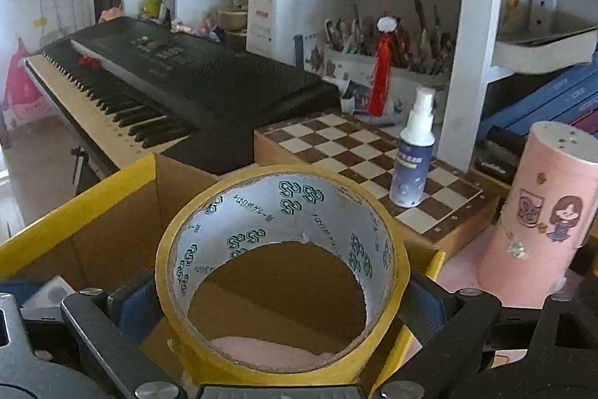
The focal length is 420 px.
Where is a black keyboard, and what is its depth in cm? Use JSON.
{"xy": [182, 84], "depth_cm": 69.7}
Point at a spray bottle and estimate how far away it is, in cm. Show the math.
Location: (415, 151)
Endpoints: (397, 144), (433, 150)
Apparent span = √((433 - 397)² + (150 - 144)²) = 36 px
Physical span ≈ 3.4 cm
Depth = focal length × physical span / apparent span = 420 × 3.4 / 36 = 39.7 cm
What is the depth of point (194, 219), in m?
0.133
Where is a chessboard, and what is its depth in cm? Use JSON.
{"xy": [372, 157], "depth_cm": 48.9}
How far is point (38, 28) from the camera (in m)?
2.054
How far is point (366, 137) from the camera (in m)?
0.534
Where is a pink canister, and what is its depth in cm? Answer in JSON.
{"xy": [545, 213], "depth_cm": 28.8}
